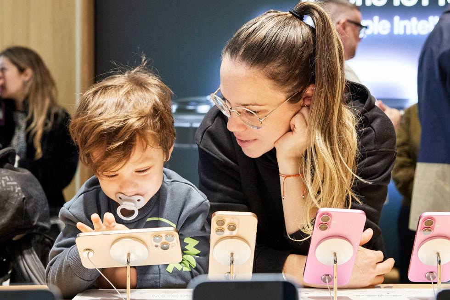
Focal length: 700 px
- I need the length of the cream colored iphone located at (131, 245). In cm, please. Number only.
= 15.6
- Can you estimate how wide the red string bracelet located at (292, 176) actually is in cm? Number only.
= 5.6
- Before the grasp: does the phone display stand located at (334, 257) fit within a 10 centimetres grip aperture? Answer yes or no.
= yes
